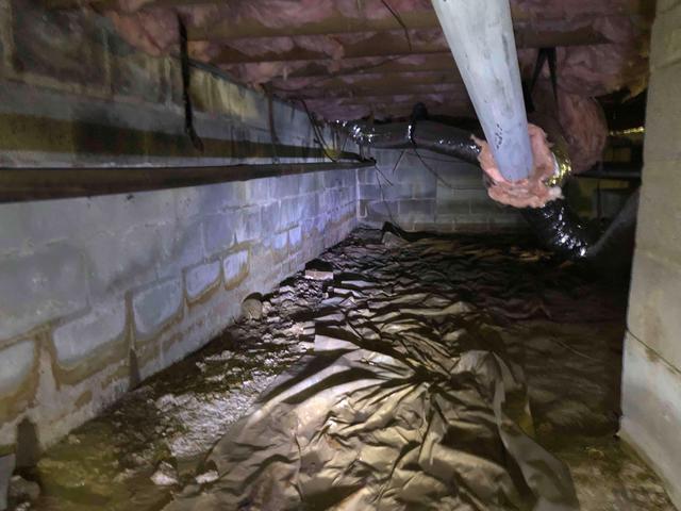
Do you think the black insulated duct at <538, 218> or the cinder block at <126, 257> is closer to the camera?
I'd say the cinder block.
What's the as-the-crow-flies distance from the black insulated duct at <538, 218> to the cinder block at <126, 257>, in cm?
Looks like 235.6 cm.
